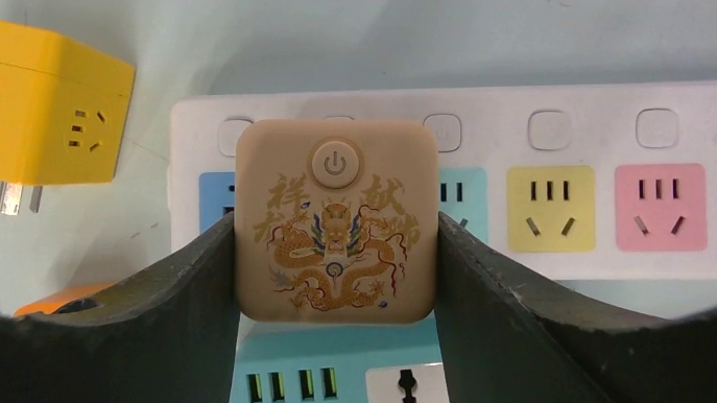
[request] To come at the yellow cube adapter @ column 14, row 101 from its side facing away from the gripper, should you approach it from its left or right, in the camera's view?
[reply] Left
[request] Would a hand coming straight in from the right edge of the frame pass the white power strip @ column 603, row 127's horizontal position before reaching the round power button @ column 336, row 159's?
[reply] Yes
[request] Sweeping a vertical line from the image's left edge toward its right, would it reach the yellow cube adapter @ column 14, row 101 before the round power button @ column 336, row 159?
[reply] Yes
